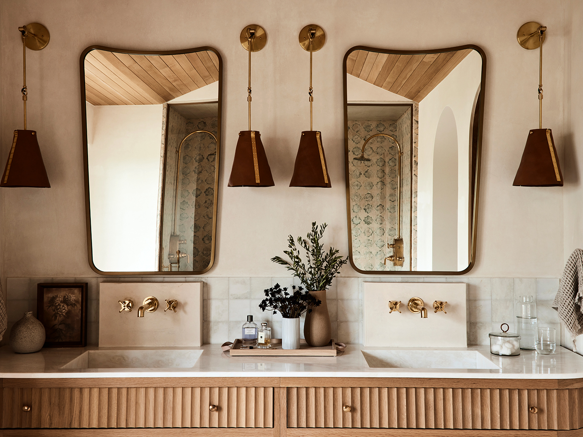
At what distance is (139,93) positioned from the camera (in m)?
1.95

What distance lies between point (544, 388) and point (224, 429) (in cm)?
110

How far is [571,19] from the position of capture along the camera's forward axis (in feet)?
6.40

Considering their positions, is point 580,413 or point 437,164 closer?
point 580,413

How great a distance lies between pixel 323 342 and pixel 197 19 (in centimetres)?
150

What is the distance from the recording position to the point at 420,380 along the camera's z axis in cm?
158

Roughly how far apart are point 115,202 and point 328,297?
1.02 m

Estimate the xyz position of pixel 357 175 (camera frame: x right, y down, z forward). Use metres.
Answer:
(0.28, -0.18, 1.98)

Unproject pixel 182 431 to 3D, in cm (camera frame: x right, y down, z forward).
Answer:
(-38, 74, 157)

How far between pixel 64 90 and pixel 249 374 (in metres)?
1.45

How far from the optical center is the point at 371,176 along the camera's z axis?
1.97 metres

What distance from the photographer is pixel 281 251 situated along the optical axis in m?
2.00

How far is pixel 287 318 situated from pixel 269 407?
36 cm

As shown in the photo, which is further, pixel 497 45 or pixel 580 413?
pixel 497 45

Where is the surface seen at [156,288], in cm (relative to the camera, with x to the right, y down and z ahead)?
(-58, 30, 195)

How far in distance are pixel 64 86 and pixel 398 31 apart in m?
1.50

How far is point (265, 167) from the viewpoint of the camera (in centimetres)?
189

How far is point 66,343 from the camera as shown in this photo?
1922 millimetres

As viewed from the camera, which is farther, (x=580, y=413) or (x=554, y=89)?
(x=554, y=89)

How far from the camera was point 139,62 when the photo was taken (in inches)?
78.0

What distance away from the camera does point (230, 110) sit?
6.59 ft
